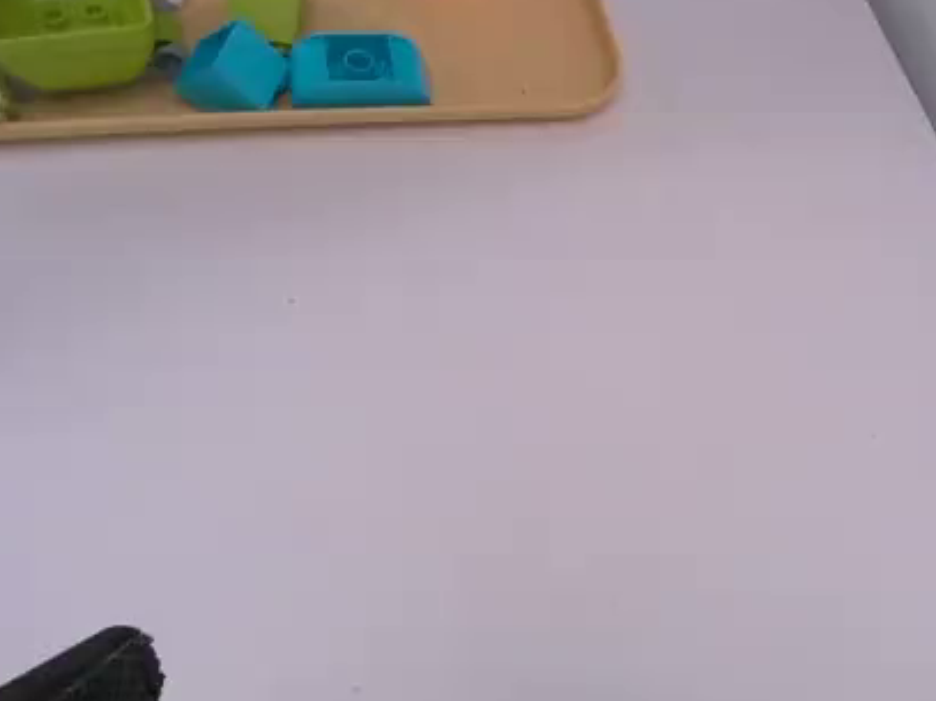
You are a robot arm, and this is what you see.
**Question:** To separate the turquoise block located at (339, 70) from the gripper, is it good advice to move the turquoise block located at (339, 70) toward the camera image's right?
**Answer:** no

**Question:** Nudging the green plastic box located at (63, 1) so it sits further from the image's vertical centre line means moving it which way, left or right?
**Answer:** left

